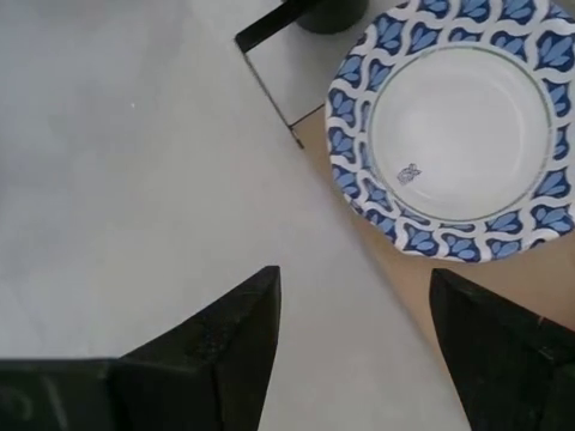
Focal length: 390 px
1. Which is at a greater distance from the camera, the white-and-blue bowl at x=473, y=126 or the spot at x=356, y=277?
[A] the spot at x=356, y=277
[B] the white-and-blue bowl at x=473, y=126
[A] the spot at x=356, y=277
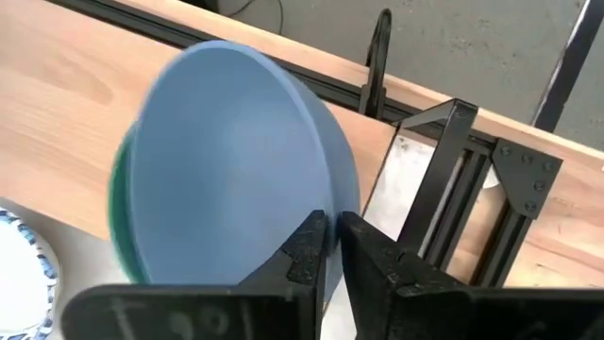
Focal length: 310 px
2. Which is at a greater distance from the camera, the spot at x=542, y=82 or the spot at x=26, y=308?
[A] the spot at x=542, y=82
[B] the spot at x=26, y=308
[A] the spot at x=542, y=82
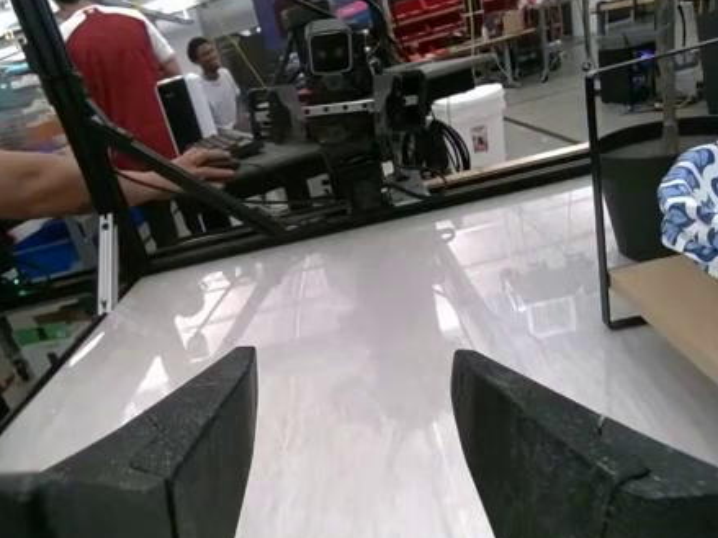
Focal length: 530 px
3. Which is at a greater distance from the camera, the table at x=334, y=360 or the spot at x=154, y=126?
[A] the table at x=334, y=360
[B] the spot at x=154, y=126
[B] the spot at x=154, y=126
